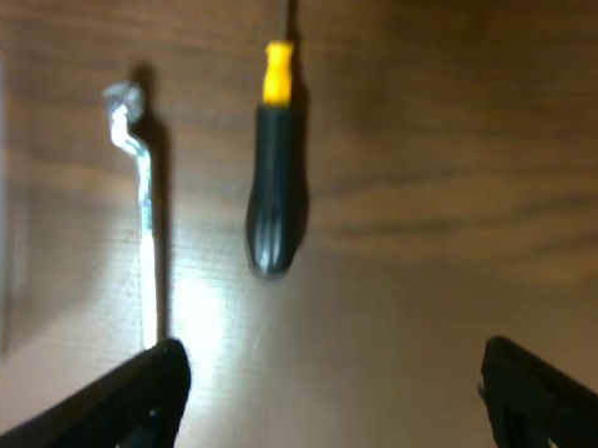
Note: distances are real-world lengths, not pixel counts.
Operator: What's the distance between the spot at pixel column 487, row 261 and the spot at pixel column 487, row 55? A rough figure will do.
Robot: 0.10 meters
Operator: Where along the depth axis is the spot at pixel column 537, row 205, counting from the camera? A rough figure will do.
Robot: 0.19 meters
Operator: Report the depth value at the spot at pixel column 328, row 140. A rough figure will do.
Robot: 0.18 meters
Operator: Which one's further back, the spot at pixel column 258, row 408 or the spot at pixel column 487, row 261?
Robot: the spot at pixel column 258, row 408
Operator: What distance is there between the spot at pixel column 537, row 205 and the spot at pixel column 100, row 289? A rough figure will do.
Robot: 0.22 meters
